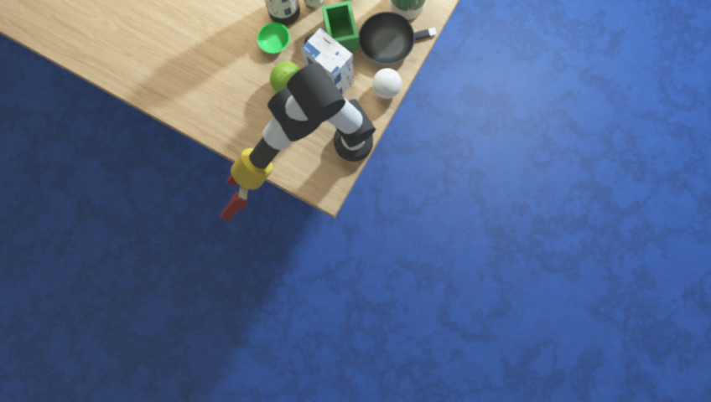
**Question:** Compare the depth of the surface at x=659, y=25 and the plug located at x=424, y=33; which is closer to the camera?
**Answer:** plug located at x=424, y=33

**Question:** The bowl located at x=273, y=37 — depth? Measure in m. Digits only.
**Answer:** 1.46

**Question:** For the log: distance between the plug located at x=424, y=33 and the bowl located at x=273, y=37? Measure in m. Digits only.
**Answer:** 0.35

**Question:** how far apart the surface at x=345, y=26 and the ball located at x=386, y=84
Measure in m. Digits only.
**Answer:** 0.20

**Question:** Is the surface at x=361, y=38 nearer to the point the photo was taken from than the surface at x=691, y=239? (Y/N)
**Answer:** Y

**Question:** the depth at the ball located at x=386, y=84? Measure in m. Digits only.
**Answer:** 1.37

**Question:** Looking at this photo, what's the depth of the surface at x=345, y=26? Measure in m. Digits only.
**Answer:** 1.47

